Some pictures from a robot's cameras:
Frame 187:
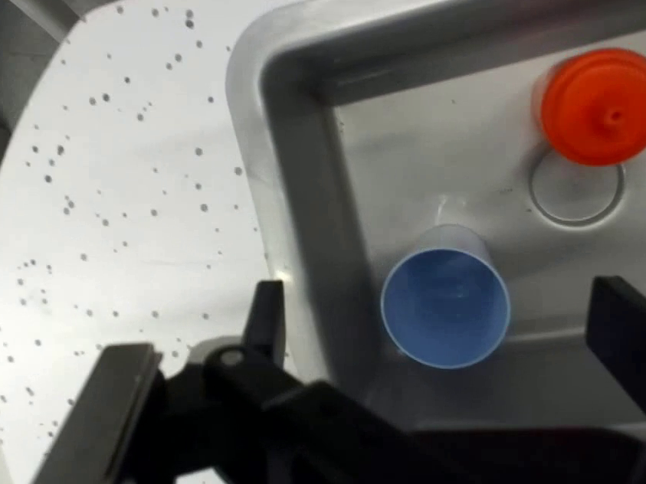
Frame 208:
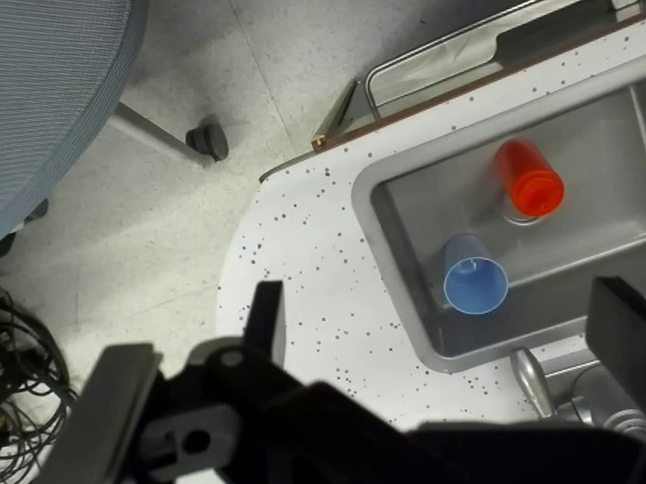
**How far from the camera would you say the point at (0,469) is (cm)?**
Approximately 132.3cm.

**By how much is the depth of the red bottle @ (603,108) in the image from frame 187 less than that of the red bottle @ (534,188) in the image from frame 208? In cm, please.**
21.8cm.

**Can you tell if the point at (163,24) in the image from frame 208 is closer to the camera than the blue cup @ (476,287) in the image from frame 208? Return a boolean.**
False

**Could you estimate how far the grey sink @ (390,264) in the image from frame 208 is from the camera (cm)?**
Approximately 43.3cm.

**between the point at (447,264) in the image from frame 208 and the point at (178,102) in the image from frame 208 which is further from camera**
The point at (178,102) in the image from frame 208.

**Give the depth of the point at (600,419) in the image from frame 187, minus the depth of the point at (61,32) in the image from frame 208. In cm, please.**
-29.4cm.

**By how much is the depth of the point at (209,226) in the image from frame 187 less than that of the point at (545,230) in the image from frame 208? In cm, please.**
24.2cm.

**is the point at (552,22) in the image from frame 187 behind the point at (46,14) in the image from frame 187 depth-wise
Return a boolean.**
False

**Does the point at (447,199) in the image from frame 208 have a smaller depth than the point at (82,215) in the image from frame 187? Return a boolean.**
False

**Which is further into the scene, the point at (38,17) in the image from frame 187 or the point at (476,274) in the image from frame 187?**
The point at (38,17) in the image from frame 187.

